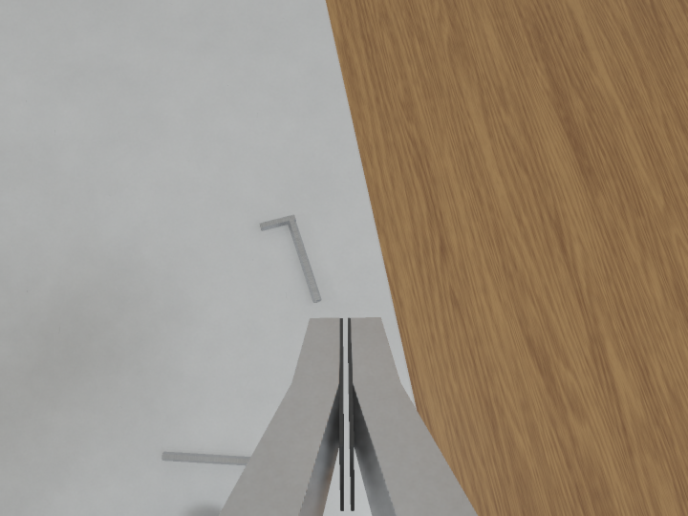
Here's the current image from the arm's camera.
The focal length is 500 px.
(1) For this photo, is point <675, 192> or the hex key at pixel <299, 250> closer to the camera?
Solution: The hex key at pixel <299, 250>.
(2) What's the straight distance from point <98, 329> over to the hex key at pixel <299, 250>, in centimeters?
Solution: Approx. 16.6 cm.
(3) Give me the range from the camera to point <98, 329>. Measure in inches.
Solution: Approx. 15.2 in.
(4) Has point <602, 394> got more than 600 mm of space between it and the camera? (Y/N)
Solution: Y.
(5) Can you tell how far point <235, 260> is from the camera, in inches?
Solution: Approx. 16.4 in.
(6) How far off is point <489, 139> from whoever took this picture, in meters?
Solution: Approx. 1.617 m.
